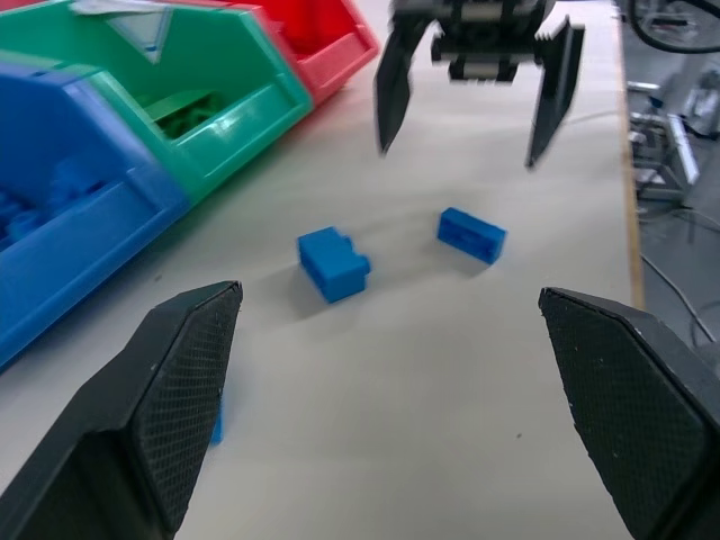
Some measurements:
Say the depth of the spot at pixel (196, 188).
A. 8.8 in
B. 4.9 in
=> A
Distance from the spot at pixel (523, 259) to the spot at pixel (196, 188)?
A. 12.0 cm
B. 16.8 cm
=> B
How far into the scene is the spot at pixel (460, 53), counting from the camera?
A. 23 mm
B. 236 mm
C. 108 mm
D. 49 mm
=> B
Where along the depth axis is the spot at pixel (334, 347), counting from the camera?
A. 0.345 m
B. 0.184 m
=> B
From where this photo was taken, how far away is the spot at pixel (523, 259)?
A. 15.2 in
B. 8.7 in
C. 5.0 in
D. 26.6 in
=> B
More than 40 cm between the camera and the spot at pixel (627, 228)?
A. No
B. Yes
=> A
